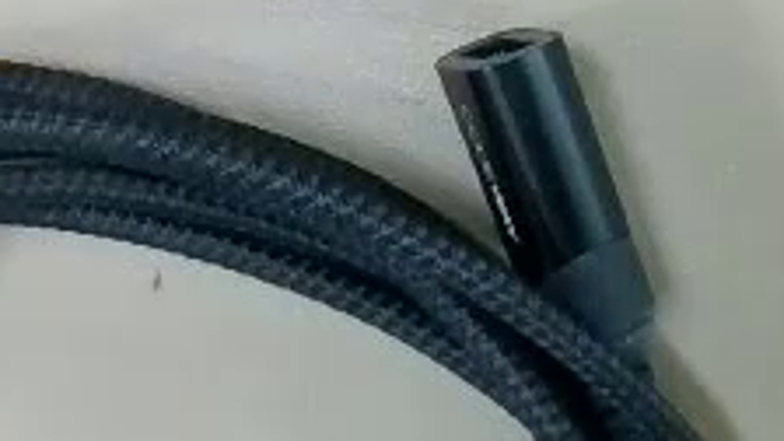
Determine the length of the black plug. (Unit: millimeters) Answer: 32
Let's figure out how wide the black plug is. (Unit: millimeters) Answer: 12
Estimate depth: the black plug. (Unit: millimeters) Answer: 121
